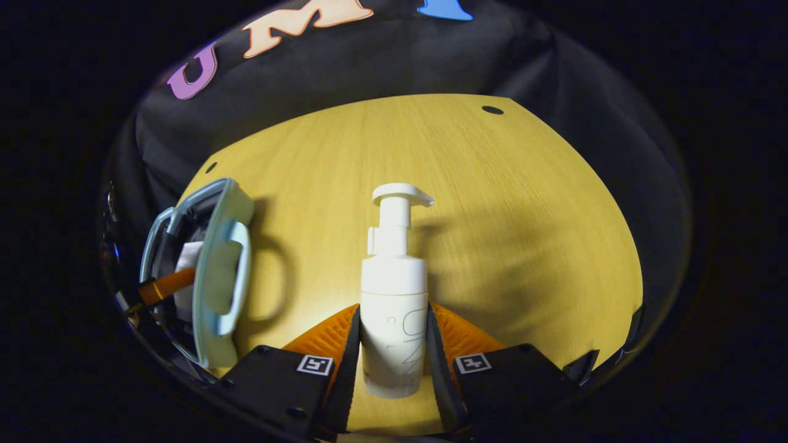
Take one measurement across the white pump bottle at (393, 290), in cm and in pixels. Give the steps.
Real span ≈ 4.2 cm
Edges: (361, 289), (427, 292)
Span in the image = √((427 - 361)² + (292 - 289)²) = 66 px
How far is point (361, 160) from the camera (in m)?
0.289
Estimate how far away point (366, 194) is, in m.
0.251
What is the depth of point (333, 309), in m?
0.178
